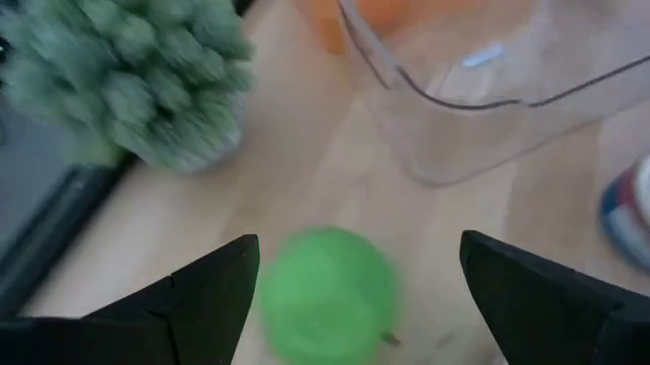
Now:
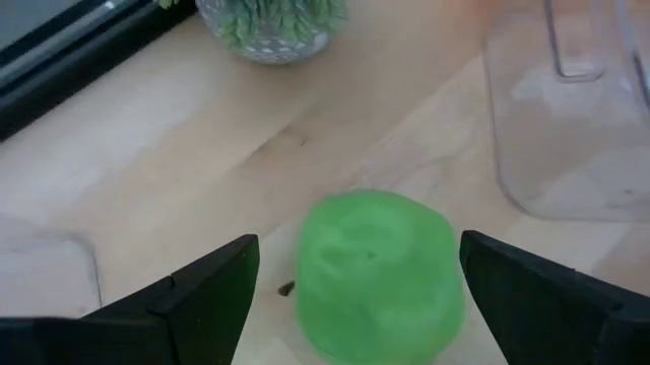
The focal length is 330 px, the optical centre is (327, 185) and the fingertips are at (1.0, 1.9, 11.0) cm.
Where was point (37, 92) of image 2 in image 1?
[49, 250]
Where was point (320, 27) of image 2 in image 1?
[231, 129]
